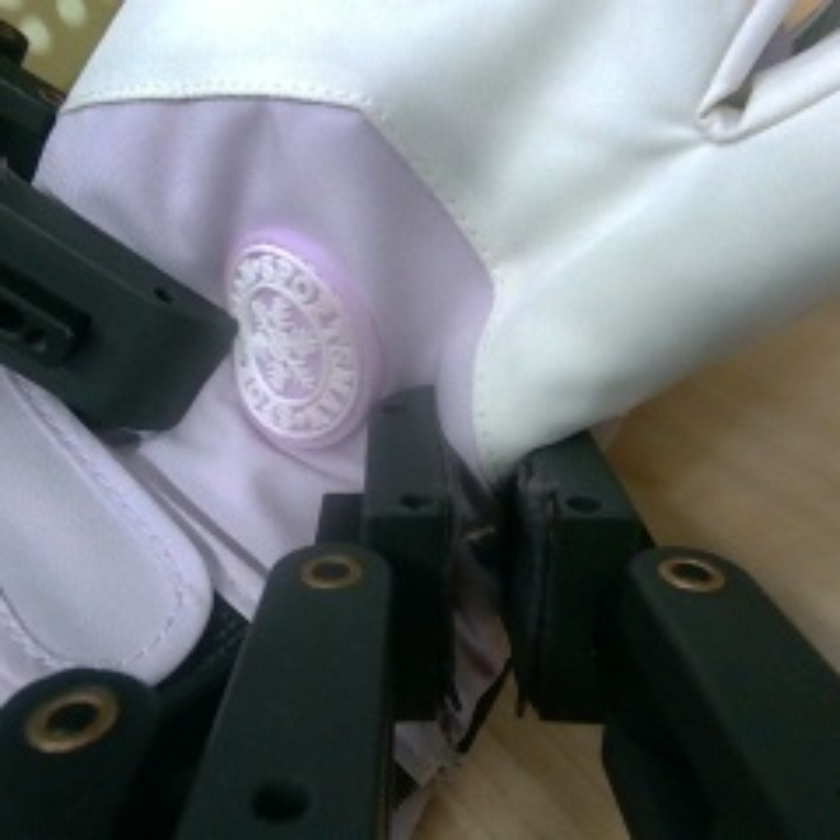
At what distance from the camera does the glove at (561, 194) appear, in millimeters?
83 mm from the camera.
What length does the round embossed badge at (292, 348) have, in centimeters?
Probably 2.6 cm.
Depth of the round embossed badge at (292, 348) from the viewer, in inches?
Its depth is about 3.8 in.
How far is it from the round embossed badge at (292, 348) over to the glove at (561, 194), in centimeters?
3.8 cm
